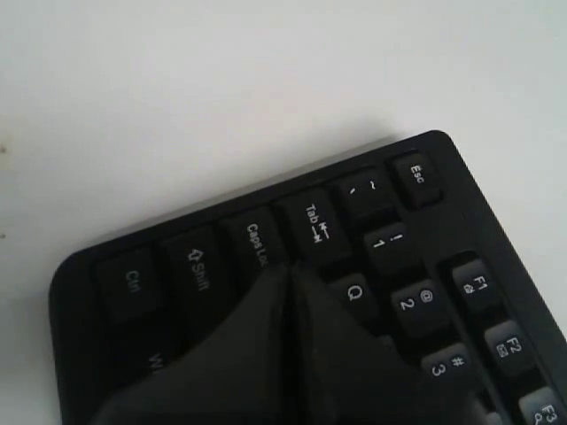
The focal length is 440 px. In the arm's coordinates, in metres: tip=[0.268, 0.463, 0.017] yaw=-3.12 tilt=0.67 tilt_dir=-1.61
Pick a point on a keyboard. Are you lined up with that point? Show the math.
Keyboard: pixel (394, 223)
Where the gripper would land if lowered vertically: (282, 320)
Gap right in the picture ≈ 0.034 m
Gap up in the picture ≈ 0.029 m
Picture right, in the arm's axes = (cos(yaw), sin(yaw)) = (cos(-3.12), sin(-3.12)) = (-1.000, -0.022)
Picture up, in the arm's axes = (-sin(yaw), cos(yaw)) = (0.022, -1.000)
Move = gap right × picture right + gap up × picture up = 0.034 × (-1.000, -0.022) + 0.029 × (0.022, -1.000) = (-0.033, -0.030) m
New position = tip + move = (0.268, 0.463) + (-0.033, -0.030) = (0.235, 0.433) m
Length of the move = √((-0.033)² + (-0.030)²) = 0.045 m
Lined up (within 0.02 m)? 0.045 ≥ 0.02, so no
